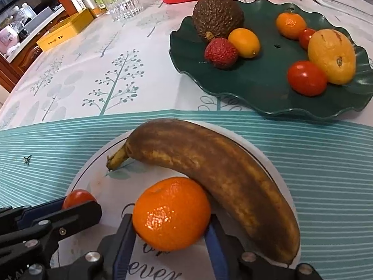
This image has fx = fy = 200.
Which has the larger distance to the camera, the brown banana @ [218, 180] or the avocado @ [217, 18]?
The avocado is the more distant one.
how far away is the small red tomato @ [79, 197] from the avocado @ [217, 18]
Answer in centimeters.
The distance is about 21.6 cm.
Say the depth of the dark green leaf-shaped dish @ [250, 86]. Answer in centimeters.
15.5 cm or so.
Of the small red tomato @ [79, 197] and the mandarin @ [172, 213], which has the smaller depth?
The mandarin, it seems.
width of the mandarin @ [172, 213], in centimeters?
4.5 cm wide.
